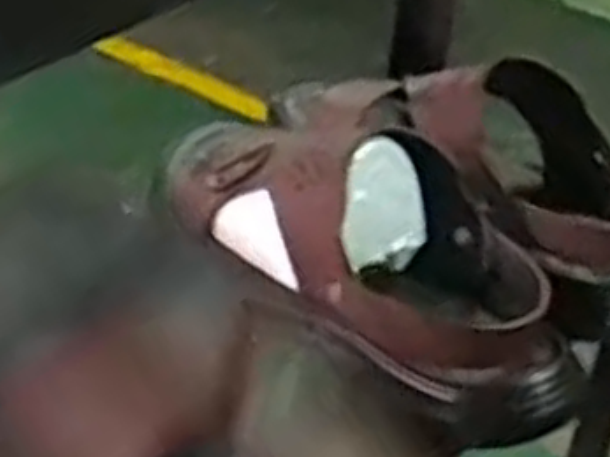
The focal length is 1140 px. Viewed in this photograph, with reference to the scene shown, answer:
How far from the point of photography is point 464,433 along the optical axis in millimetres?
541

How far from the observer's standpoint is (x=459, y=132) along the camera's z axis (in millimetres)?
652

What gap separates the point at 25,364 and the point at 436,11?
1.761 feet

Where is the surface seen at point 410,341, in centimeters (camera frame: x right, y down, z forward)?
(4.7, 5.3, 54.6)

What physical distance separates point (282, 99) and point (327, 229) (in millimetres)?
238

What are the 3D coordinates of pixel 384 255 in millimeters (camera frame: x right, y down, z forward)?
(39, 14, 601)

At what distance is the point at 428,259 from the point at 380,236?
0.040 metres

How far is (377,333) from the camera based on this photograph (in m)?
0.552

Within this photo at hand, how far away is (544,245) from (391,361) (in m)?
0.121

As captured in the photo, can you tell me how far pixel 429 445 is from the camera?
540mm

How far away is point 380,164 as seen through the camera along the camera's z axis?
59.9 cm

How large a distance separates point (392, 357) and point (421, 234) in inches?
3.41

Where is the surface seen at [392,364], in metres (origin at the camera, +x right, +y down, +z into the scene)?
(0.040, 0.064, 0.549)

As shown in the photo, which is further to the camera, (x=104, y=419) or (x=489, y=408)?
(x=489, y=408)

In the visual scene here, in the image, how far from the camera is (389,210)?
600mm

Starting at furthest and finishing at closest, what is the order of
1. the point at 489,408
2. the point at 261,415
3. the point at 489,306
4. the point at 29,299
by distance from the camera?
the point at 489,306, the point at 489,408, the point at 29,299, the point at 261,415

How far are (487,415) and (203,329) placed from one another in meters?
0.259

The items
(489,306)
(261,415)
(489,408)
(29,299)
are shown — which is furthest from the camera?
(489,306)

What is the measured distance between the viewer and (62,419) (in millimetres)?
301

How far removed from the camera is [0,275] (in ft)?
1.050

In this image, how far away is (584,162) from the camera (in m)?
0.693

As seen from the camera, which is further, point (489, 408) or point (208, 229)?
point (208, 229)

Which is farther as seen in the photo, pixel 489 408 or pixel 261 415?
pixel 489 408
